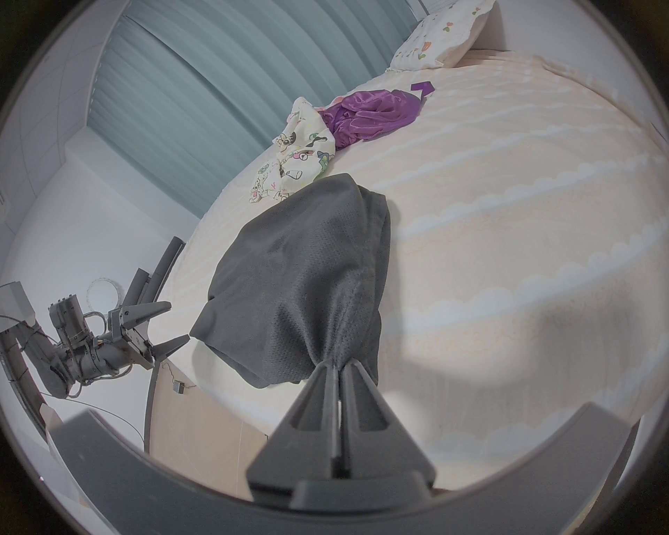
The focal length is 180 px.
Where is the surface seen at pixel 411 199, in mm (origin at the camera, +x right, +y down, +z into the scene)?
(74, -66, 159)

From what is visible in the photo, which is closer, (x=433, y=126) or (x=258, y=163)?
(x=433, y=126)

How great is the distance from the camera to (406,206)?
159 millimetres

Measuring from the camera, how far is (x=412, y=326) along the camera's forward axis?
10.7cm

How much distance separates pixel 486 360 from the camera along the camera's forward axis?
73mm

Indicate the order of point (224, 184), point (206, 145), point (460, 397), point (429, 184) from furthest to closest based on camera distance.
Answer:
point (224, 184)
point (206, 145)
point (429, 184)
point (460, 397)

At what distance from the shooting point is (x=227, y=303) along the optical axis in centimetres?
21.3

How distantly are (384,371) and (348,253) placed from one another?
7.9 centimetres

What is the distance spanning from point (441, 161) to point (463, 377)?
0.655ft

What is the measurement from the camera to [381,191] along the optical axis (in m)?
0.189

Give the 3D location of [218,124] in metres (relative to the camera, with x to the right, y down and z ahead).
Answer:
(-1.082, -1.347, 1.229)

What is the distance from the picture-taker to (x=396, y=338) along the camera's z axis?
0.109m

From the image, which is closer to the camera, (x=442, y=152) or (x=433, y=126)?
(x=442, y=152)

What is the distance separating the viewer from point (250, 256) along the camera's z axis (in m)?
0.213

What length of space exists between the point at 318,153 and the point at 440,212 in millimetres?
242

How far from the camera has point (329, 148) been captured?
0.947ft

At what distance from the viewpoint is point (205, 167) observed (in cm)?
162.4

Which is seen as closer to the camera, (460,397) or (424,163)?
(460,397)

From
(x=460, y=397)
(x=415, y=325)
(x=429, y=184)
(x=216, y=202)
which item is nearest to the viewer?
(x=460, y=397)

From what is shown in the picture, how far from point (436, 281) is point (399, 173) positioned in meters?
0.143

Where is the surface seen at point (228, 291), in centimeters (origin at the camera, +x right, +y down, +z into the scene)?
(-14.1, 3.2, 22.0)

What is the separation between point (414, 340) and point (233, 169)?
2244 millimetres

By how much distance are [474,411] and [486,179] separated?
176 mm
